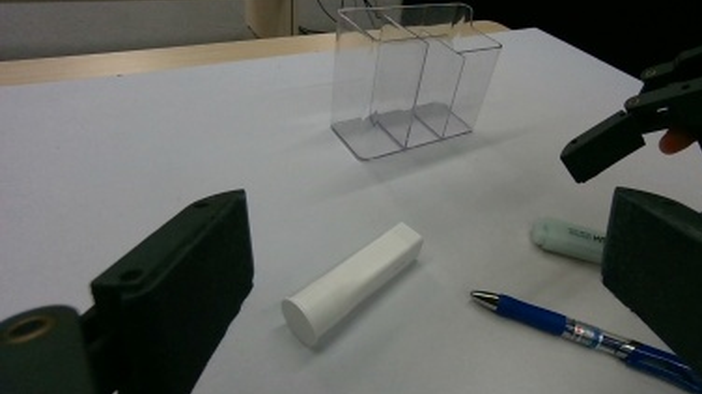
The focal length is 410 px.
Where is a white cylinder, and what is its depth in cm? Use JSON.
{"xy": [320, 305], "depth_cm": 19.9}
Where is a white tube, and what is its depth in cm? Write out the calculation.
Position in the image: (562, 238)
Edge pixels: (563, 254), (572, 224)
Size in the image = sqrt((572 - 563)**2 + (254 - 224)**2) = 31 px
Actual size ~ 2.2 cm
Distance = focal length * actual size / size in the image = 410 * 2.2 / 31 = 29.1 cm
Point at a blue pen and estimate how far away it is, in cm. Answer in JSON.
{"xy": [641, 357], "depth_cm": 22.2}
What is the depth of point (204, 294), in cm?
7.2
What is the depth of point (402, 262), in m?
0.24
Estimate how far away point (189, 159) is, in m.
0.30
